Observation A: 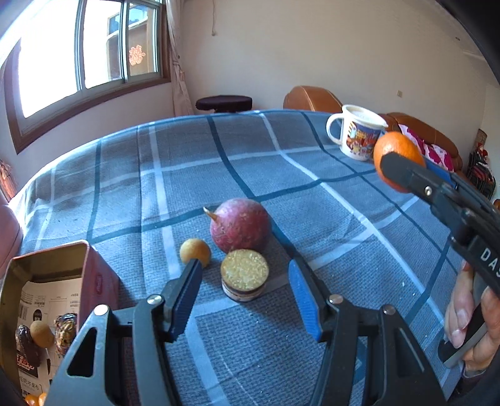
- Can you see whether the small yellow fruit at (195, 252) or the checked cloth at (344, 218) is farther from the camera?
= checked cloth
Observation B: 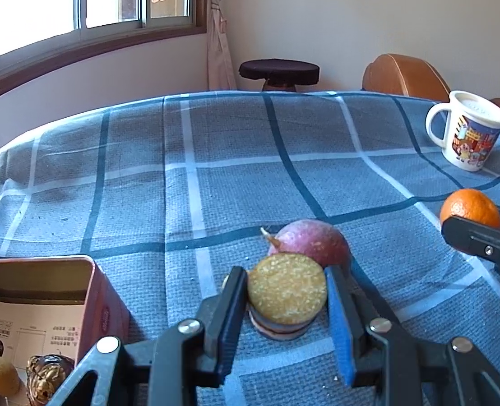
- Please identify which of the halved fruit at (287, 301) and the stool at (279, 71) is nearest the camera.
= halved fruit
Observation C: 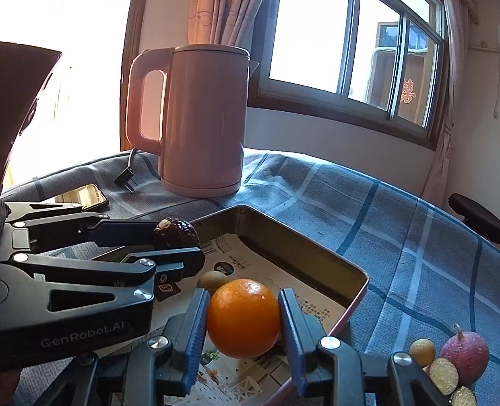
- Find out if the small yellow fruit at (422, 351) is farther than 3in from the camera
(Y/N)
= Y
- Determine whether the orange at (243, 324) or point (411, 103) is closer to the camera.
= orange at (243, 324)
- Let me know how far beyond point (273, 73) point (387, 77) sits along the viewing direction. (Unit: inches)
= 10.6
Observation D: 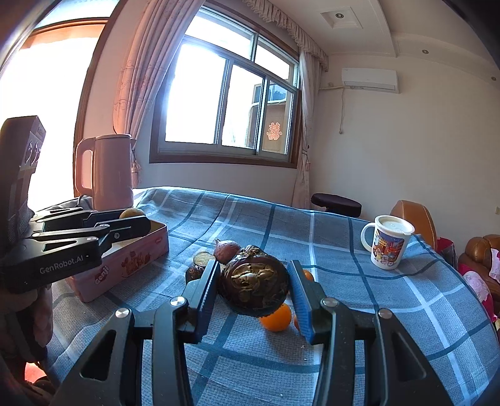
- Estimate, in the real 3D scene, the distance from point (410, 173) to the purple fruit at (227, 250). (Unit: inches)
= 95.6
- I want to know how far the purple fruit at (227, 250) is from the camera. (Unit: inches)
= 10.9
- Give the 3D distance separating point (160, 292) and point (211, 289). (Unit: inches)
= 6.8
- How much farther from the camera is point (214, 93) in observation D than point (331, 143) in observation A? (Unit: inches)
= 40.9
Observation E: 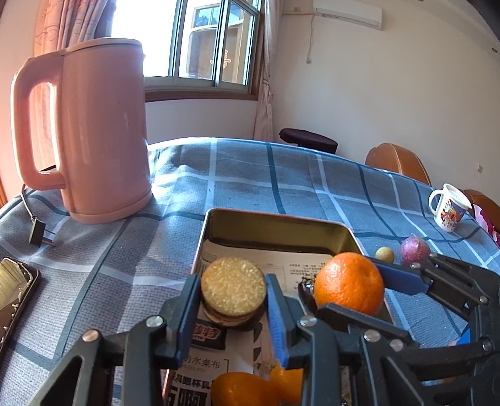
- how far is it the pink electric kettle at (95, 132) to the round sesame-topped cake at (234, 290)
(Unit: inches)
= 9.0
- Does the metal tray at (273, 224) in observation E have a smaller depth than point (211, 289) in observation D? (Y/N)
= N
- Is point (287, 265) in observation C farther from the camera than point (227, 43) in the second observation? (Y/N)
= N
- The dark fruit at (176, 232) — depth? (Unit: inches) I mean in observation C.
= 6.0
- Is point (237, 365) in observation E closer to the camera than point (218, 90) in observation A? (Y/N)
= Y
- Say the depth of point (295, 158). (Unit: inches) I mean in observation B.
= 12.0
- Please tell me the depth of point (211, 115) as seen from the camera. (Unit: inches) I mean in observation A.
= 12.3
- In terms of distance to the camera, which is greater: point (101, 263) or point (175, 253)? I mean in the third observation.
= point (175, 253)
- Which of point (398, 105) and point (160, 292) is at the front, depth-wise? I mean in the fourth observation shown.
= point (160, 292)
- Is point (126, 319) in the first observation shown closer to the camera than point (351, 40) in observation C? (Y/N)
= Y
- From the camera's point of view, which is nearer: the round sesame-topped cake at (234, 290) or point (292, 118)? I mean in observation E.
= round sesame-topped cake at (234, 290)
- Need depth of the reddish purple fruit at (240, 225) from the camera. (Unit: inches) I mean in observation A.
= 5.5
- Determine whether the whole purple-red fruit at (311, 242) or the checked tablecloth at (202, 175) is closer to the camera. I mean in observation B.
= whole purple-red fruit
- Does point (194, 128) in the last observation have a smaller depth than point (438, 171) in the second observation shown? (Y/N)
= N
